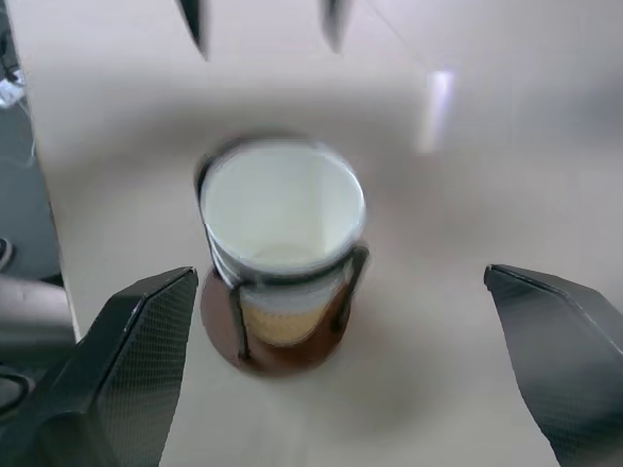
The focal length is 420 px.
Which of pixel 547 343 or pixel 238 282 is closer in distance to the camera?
pixel 547 343

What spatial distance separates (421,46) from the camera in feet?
1.568

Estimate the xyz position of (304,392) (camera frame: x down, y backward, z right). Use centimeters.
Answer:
(9.8, -25.7, -0.5)

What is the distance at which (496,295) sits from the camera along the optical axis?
9.8 cm

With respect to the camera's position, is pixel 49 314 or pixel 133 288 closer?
pixel 133 288

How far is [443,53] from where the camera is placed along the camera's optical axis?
474 mm

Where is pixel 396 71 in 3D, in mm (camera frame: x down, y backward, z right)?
(-172, -447, 90)

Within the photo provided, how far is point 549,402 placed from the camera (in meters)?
0.077

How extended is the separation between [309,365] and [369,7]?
438 millimetres

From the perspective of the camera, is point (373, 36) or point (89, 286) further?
point (373, 36)

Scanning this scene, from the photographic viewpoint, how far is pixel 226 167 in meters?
0.191

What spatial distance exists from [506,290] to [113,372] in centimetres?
8.1

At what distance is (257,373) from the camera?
0.259m

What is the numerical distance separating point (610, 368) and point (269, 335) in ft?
0.659

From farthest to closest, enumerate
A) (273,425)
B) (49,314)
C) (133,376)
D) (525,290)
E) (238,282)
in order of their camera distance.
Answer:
(49,314) > (273,425) > (238,282) > (525,290) > (133,376)

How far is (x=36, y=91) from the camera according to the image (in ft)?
1.270

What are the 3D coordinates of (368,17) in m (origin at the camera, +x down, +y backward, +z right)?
(-0.255, -0.497, 0.068)

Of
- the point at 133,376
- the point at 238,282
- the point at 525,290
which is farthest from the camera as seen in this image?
the point at 238,282

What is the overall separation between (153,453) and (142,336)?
0.071 ft

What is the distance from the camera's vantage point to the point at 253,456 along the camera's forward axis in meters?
0.235

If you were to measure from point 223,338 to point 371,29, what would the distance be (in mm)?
395

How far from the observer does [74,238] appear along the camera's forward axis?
0.305 m
